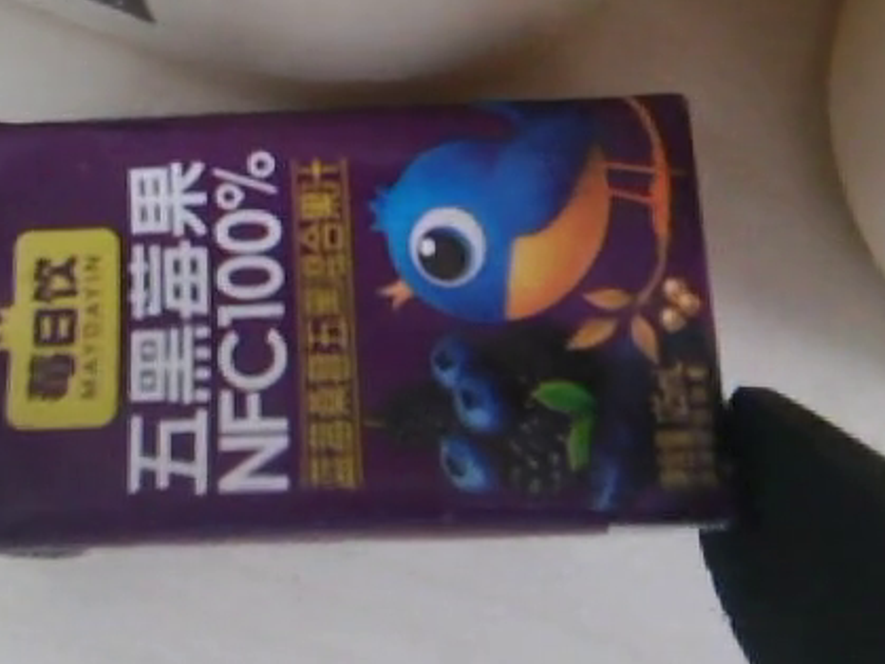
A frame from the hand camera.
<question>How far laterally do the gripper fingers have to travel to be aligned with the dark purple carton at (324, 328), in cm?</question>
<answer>Right 0.3 centimetres.</answer>
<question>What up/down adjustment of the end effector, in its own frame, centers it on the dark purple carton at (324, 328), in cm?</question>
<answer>Up 1.6 centimetres.</answer>
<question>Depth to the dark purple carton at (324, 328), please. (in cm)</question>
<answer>11.6 centimetres.</answer>
